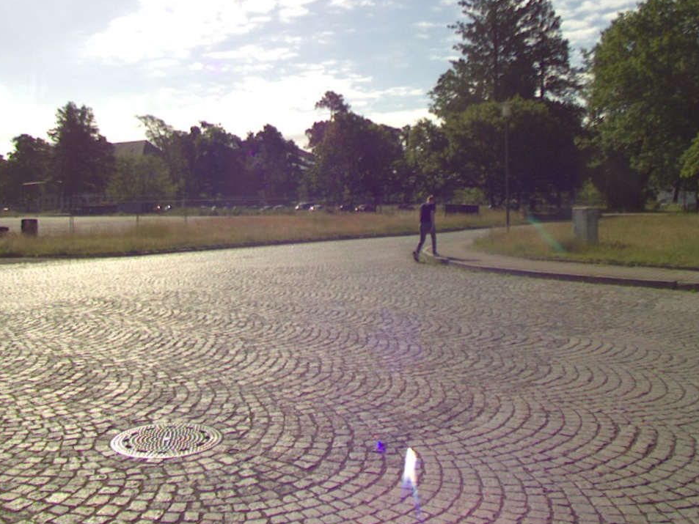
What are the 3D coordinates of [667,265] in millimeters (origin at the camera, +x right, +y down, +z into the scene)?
(6282, 26, 15478)

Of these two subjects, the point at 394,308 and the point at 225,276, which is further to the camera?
the point at 225,276

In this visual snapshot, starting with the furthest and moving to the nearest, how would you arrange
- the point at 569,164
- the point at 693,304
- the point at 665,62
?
the point at 569,164, the point at 665,62, the point at 693,304

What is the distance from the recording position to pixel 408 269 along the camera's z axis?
19.0 metres

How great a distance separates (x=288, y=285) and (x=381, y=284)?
1777mm

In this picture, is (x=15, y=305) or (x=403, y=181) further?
(x=403, y=181)

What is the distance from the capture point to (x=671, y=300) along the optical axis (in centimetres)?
1155

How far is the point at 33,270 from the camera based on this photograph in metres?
18.9

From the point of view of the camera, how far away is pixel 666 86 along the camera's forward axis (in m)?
58.2

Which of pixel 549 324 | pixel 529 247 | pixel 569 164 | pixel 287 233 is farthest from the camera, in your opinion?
pixel 569 164

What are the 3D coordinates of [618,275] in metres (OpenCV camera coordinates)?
(5.10, 0.21, 14.80)

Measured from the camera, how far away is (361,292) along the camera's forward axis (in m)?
12.6

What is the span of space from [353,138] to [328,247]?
5247 cm

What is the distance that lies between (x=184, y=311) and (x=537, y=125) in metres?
63.1

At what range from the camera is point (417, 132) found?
76.1 metres

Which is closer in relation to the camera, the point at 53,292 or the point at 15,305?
the point at 15,305

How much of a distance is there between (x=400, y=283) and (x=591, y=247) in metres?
6.01

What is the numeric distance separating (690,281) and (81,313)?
1032 cm

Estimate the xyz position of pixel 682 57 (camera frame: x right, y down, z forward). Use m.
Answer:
(24.62, -14.90, 56.57)

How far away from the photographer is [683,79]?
5632cm

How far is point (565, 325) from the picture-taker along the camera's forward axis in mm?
9316

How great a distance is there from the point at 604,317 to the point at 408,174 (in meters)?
65.9

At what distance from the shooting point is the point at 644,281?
46.0 feet
